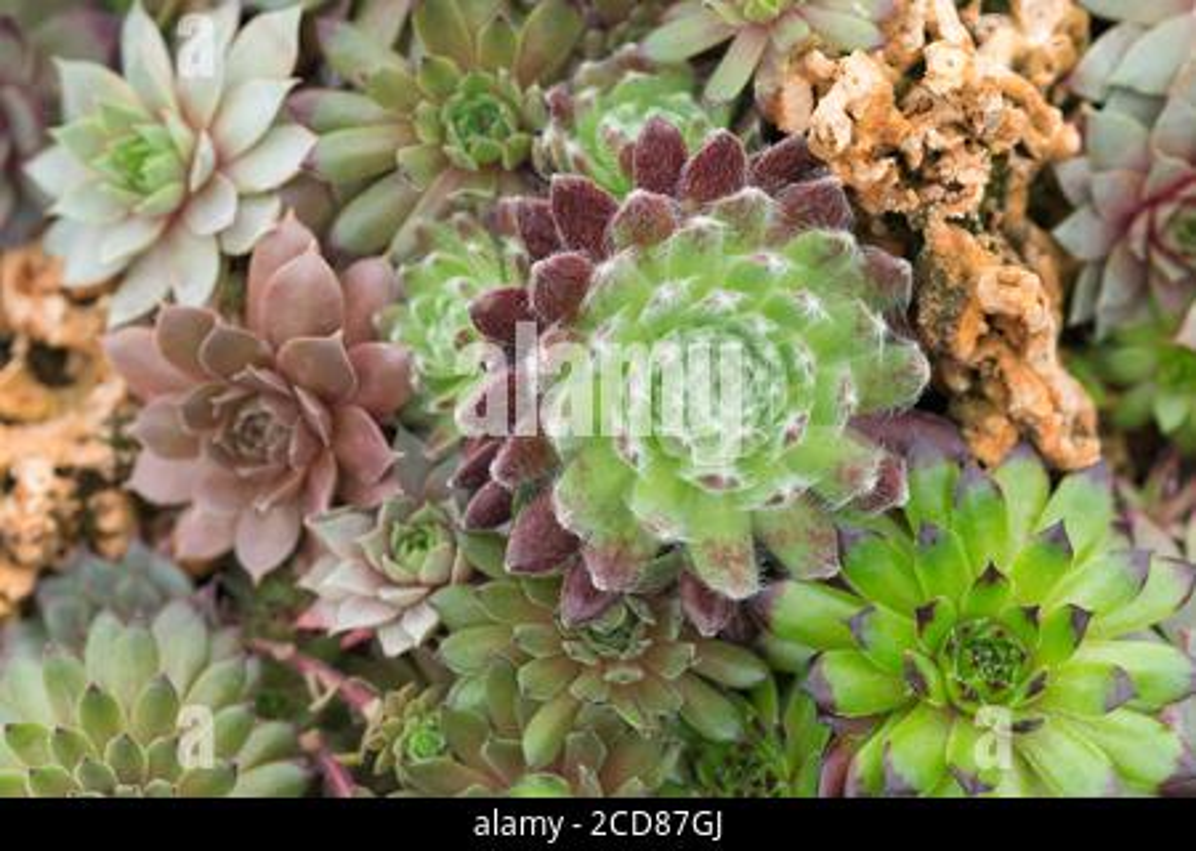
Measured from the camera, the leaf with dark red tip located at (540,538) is 29.6 cm away.
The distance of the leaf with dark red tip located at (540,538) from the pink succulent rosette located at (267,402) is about 5.6 cm.
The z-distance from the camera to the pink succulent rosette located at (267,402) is 33.1 cm.
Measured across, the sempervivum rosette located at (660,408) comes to 6.4 cm.
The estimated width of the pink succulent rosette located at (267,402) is 4.4 cm.
